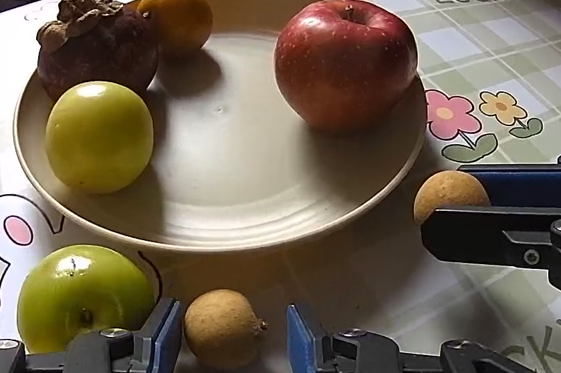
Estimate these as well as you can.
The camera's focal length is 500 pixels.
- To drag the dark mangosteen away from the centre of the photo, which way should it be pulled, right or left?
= left
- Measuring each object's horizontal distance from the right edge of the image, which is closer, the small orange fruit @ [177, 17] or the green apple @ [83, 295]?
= the small orange fruit
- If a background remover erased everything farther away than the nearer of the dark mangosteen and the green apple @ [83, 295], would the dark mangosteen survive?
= no
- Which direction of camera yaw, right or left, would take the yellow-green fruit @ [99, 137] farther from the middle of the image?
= right
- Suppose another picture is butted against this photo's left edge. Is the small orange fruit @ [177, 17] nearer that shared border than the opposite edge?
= yes
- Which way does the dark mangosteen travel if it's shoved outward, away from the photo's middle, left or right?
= left
